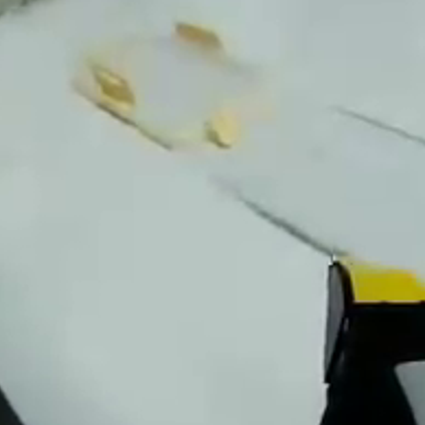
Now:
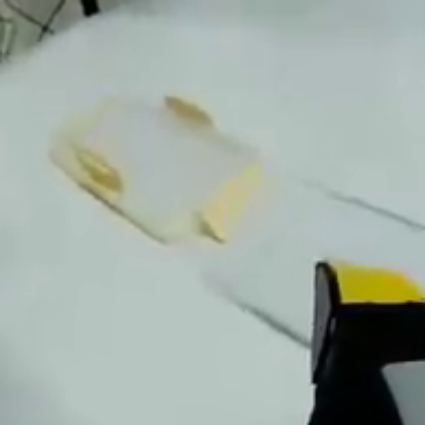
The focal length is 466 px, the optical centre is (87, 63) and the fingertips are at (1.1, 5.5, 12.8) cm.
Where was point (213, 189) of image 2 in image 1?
[223, 103]
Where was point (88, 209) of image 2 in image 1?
[102, 124]
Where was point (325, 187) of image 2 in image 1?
[332, 103]
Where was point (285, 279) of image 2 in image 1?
[289, 181]
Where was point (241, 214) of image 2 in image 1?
[248, 124]
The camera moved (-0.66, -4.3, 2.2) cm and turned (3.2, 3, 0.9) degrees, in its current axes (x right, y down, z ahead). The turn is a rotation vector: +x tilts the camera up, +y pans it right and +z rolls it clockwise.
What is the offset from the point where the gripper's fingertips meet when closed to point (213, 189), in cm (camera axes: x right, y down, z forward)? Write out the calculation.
Same point in image 1: (223, 103)
Lens distortion: too large to triangulate
Depth ≈ 32.3 cm
Right of the camera ≈ 9.2 cm
Down from the camera ≈ 9.2 cm
From the fingertips = (right, down, depth) - fingertips = (9.2, 9.2, 32.3) - (1.1, 5.5, 12.8) = (8.1, 3.7, 19.5) cm
Between the fingers? no
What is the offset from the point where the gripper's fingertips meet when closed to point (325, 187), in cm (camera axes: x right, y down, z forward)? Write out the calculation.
Same point in image 1: (332, 103)
Lens distortion: too large to triangulate
Depth ≈ 29.0 cm
Right of the camera ≈ 16.8 cm
Down from the camera ≈ 8.8 cm
From the fingertips = (right, down, depth) - fingertips = (16.8, 8.8, 29.0) - (1.1, 5.5, 12.8) = (15.7, 3.3, 16.2) cm
Between the fingers? no
